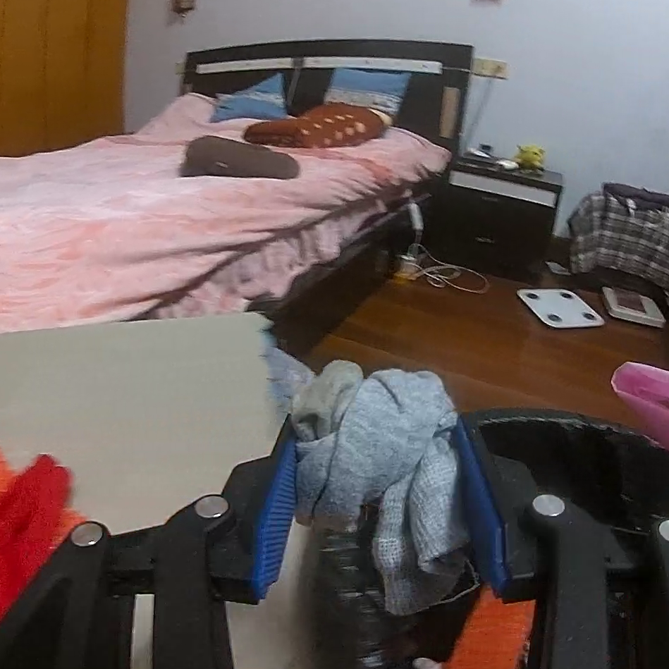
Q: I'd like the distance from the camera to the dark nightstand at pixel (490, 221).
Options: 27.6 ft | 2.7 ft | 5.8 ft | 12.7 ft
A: 5.8 ft
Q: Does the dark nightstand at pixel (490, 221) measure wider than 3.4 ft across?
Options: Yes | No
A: No
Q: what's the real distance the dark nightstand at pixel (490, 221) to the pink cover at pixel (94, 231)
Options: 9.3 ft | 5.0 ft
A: 5.0 ft
